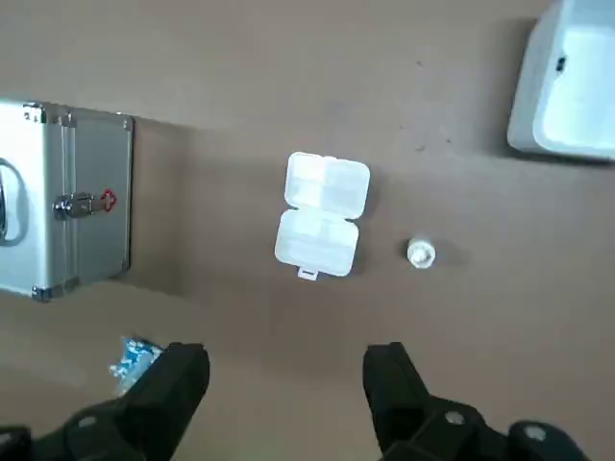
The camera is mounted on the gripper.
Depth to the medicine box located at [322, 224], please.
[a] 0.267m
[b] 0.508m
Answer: [b] 0.508m
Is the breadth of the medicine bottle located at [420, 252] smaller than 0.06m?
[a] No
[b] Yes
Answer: [b] Yes
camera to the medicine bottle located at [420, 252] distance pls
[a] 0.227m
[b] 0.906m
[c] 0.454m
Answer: [c] 0.454m
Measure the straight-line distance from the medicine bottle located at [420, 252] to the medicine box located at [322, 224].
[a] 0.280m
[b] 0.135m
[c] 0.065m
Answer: [b] 0.135m
